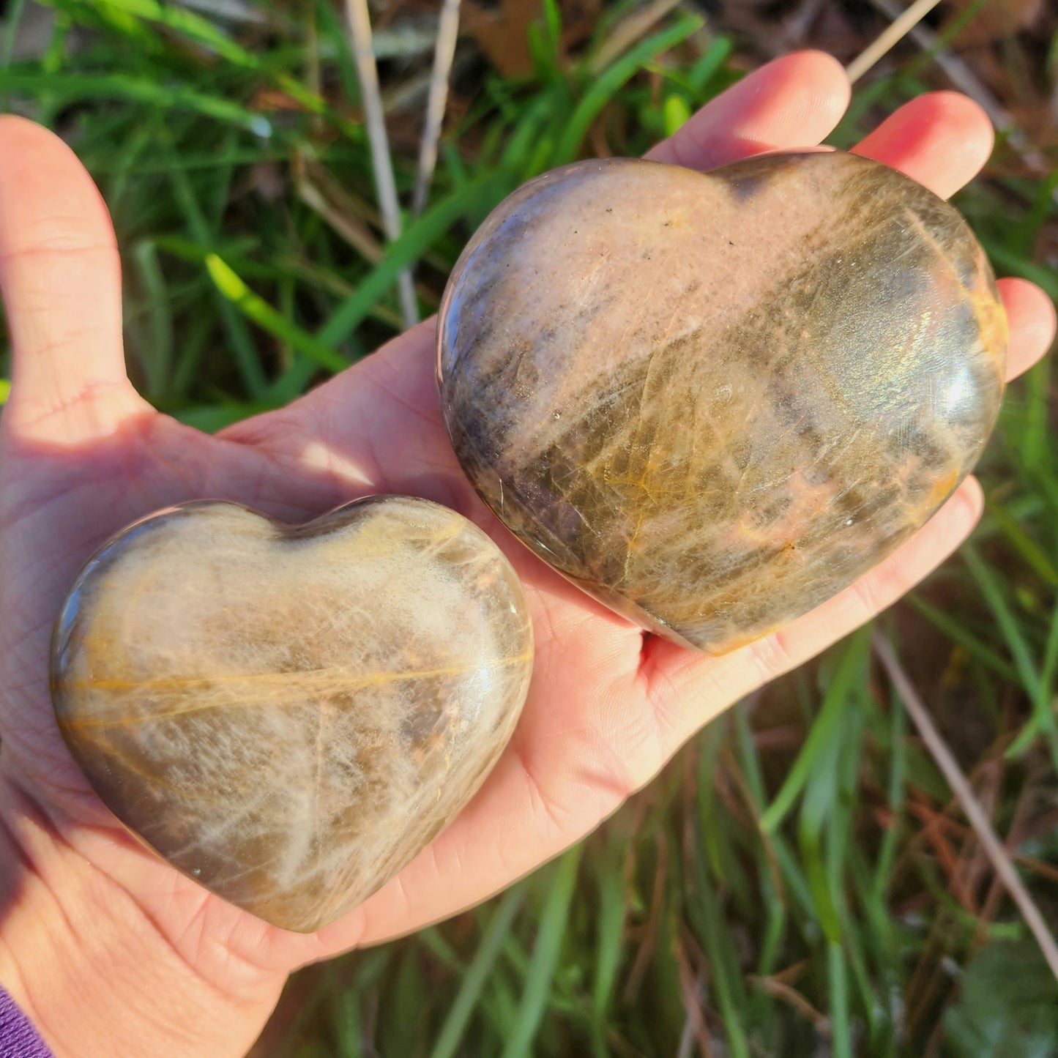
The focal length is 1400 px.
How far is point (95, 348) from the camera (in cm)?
19.9
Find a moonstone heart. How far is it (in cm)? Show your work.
Pixel: (722, 381)
Edges: (442, 402), (1005, 351)
Size in the image = √((1005 − 442)² + (402 − 351)²) = 565 px
True size ≈ 7.6 cm
Depth = focal length × true size ÷ size in the image = 1400 × 7.6 ÷ 565 = 18.8 cm
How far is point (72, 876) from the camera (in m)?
0.201
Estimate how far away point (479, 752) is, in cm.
19.0
